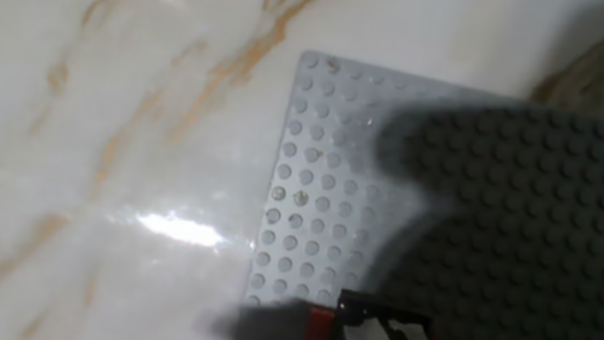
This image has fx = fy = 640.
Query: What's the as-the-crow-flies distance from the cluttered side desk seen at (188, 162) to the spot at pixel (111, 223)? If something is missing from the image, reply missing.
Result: missing
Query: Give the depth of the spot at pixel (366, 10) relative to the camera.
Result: It's about 22.9 cm away.
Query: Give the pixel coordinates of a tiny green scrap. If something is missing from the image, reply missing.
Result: missing
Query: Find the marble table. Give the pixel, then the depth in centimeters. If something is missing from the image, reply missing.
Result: (24, 151), 22.5 cm
